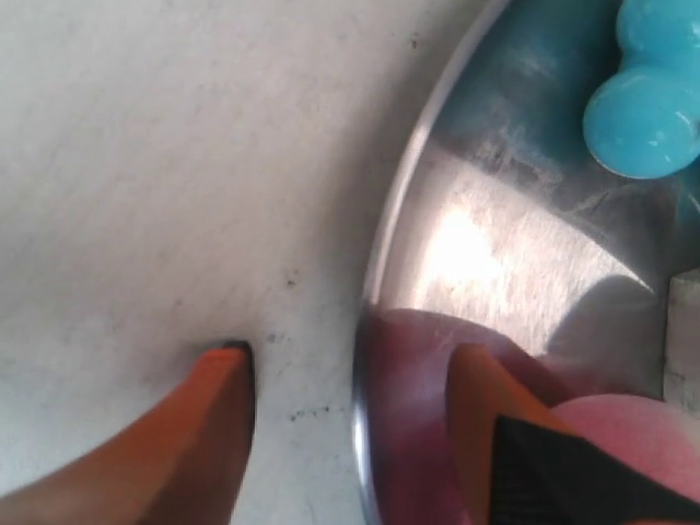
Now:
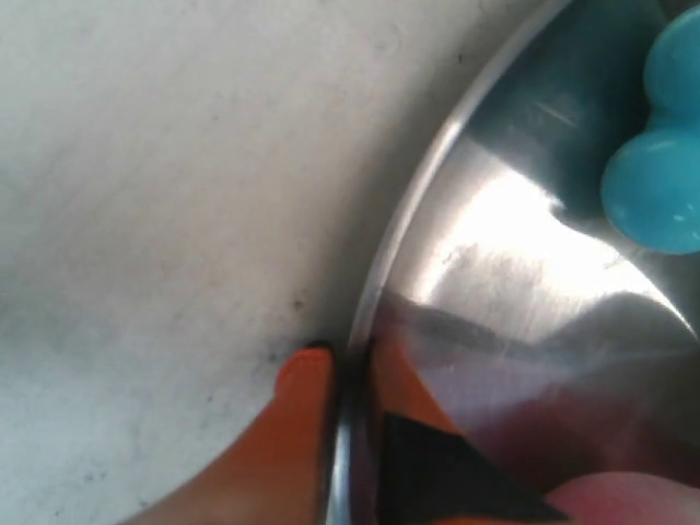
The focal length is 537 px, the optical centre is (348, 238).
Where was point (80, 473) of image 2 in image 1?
hidden
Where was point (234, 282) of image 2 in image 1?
[229, 265]
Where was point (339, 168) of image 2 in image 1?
[316, 150]
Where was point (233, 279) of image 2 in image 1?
[228, 262]
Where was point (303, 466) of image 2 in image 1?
on the gripper
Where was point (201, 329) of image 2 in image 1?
[202, 314]
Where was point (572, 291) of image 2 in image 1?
[536, 246]
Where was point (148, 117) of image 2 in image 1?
[137, 111]
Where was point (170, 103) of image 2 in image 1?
[156, 97]
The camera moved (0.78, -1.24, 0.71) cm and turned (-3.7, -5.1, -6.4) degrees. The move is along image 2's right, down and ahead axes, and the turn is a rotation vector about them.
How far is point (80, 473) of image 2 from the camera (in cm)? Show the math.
Match in image 1: hidden, so can't triangulate
Estimated depth ≈ 10.4 cm
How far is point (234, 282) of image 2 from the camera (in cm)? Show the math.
Match in image 1: (229, 265)
Lens distortion: small
Without the rotation = (229, 265) rotated by (3.7, 5.1, 6.4) degrees = (278, 220)
Shift in y = 220 - 282 = -62 px
Pixels from centre = 220 - 238 = -18 px
Depth = (focal length * move down - pixels from centre * move ahead) / shift = (537 * (-1.24) - (-18) * 0.71) / (-62) = (-665.88 - (-12.78)) / (-62) = -653.1 / (-62) = 10.5 cm
